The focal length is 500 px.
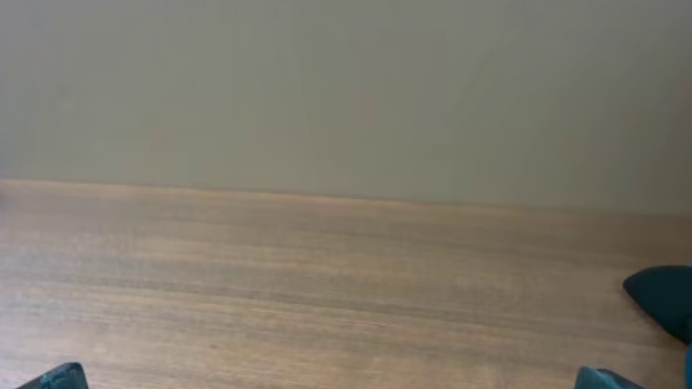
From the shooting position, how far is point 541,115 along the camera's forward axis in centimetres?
56.0

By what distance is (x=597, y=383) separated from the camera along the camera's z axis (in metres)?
0.088

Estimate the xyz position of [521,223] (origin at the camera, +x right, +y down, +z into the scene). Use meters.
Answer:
(0.202, 0.033, 0.577)

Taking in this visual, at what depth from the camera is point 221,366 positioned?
1.193 feet

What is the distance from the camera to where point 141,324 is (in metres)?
0.406

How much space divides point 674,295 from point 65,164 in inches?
28.05

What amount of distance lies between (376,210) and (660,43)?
34.5 cm

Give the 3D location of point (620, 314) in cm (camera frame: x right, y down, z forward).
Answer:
(23.3, 10.2, 42.3)

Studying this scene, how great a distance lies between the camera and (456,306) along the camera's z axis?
1.419 ft

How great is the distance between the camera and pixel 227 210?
1.975ft

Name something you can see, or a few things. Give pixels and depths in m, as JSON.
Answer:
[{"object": "plain brown wall", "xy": [348, 54], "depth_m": 0.560}]

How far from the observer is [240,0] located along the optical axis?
550 mm

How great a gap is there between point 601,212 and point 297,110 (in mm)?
384

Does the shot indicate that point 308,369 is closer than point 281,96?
Yes

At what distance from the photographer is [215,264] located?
0.492 meters

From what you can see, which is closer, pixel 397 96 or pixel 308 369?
pixel 308 369

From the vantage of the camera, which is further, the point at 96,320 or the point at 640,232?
the point at 640,232

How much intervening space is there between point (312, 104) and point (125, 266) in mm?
270
